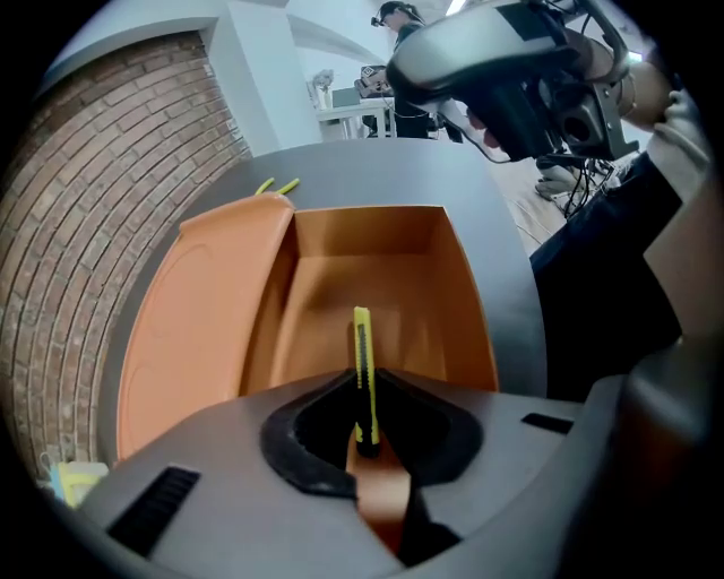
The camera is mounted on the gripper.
Operator: How far back from the spot at pixel [403, 379] is the spot at pixel [324, 212] along the optical axis, in centimeters? A rough figure will do.
Robot: Something like 4 cm.
Operator: When you look at this picture and think about how far things are from the camera, which would you say is nearer, the spot at pixel [515, 323] or the spot at pixel [298, 206]?
Robot: Closer: the spot at pixel [515, 323]
Operator: Next: the spot at pixel [304, 257] or the spot at pixel [477, 346], which is closer to the camera?
Robot: The spot at pixel [477, 346] is closer.
Operator: Please report the distance between the lens and the spot at pixel [361, 282]. (Unit: centimeters) A rough figure will do.
Robot: Around 15 cm.
